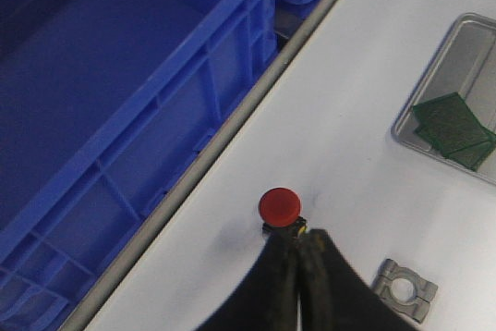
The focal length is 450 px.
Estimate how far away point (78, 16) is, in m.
0.573
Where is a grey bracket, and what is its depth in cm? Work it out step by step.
Position in the image: (417, 305)
Opposite edges: (377, 277), (429, 303)
Apparent span = √((429 - 377)² + (303 - 277)²) = 58 px
Actual span ≈ 5.2 cm
Distance = focal length · actual span / apparent span = 450 · 5.2 / 58 = 40.3 cm
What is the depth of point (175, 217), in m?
0.485
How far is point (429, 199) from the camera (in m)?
0.483
